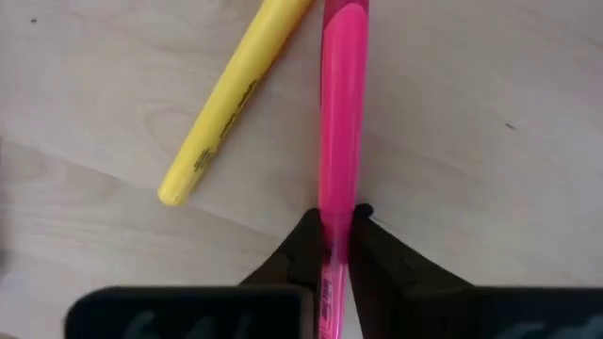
Let me know the depth of the spot at 261,255. Round it.
8 centimetres
If I'm looking through this camera, how far away is the spot at 420,80? Round it.
7 centimetres
Camera distance of the spot at 298,204? Round it.
8 centimetres
dist the spot at 298,204 to the spot at 589,63? Round it.
8 centimetres
4 centimetres — is the spot at 388,152 closer than that to the camera? True or false?
false
